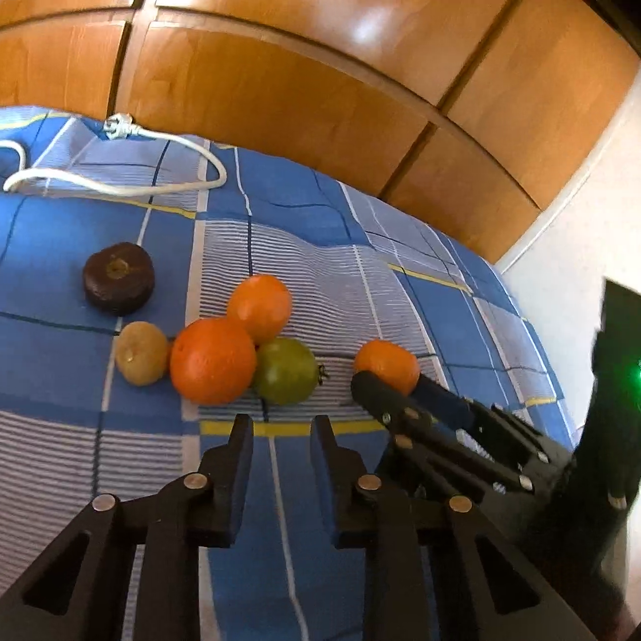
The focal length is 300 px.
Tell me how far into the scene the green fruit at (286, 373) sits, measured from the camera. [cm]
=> 13.4 centimeters
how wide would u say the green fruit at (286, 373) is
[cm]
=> 3.0 centimeters
